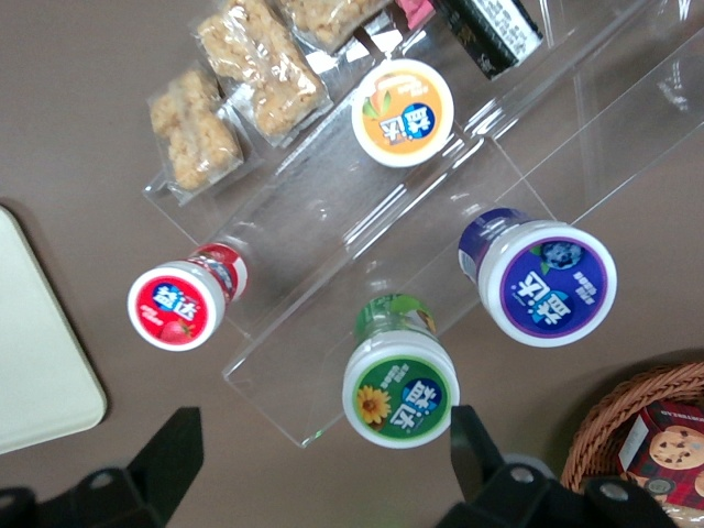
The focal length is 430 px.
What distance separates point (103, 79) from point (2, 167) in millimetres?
140

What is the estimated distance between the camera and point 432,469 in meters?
0.47

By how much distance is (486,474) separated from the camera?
10.4 cm

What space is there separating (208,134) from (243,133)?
5.0 cm

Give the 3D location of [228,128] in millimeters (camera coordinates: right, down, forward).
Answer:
(-109, -116, 358)

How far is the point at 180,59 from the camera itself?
0.38m

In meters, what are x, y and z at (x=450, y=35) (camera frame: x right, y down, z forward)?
(0.080, -0.197, 0.362)

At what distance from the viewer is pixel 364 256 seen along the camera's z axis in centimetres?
27.2

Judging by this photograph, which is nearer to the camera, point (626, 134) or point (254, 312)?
point (626, 134)

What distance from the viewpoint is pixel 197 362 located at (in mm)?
455

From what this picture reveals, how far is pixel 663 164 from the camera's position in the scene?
15.07 inches

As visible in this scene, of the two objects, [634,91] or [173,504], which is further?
[634,91]

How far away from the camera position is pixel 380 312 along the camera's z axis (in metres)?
0.25

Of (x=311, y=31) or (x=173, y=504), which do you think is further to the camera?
(x=311, y=31)

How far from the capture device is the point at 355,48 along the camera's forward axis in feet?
1.18

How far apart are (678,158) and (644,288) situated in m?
0.12

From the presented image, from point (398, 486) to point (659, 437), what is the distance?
26.5 centimetres

